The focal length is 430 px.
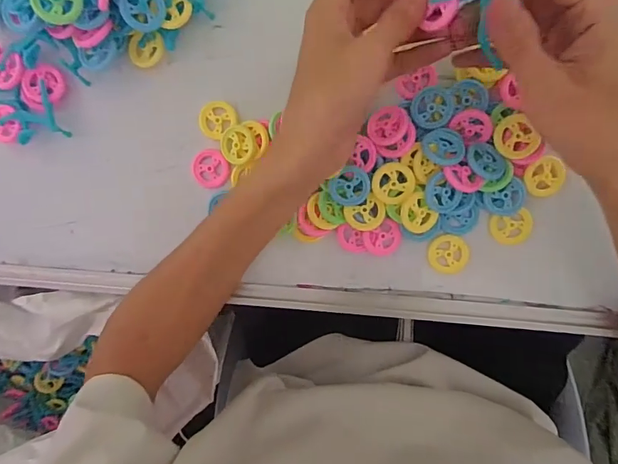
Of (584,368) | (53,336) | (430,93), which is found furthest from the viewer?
(584,368)

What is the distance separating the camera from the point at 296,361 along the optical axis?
1.460 ft

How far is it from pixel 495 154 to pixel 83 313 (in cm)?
34.9

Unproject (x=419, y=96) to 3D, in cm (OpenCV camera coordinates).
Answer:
(8.0, -9.8, 30.7)

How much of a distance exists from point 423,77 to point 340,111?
4.51 inches

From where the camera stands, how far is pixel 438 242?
12.79 inches

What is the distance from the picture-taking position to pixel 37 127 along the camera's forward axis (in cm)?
33.9

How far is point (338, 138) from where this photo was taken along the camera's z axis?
0.241 meters

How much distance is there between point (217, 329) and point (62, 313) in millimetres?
236

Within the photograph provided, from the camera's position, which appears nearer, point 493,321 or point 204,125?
point 204,125

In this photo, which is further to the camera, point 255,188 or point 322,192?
point 322,192

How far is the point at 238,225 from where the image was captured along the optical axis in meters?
0.263

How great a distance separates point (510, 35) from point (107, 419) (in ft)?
1.058

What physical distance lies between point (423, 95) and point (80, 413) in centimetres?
31.9

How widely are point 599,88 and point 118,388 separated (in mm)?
344

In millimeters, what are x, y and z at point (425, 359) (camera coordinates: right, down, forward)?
(114, 125, 418)

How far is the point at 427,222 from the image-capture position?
1.014 ft

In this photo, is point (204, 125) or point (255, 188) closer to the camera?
point (255, 188)

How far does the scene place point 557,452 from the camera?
0.314 metres

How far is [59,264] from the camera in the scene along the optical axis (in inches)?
14.43

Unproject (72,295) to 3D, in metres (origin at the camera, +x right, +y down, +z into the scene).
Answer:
(-0.204, 0.055, 0.370)

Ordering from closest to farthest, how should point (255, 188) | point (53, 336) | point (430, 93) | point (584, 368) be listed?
point (255, 188), point (430, 93), point (53, 336), point (584, 368)

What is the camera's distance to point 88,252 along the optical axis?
0.361 m
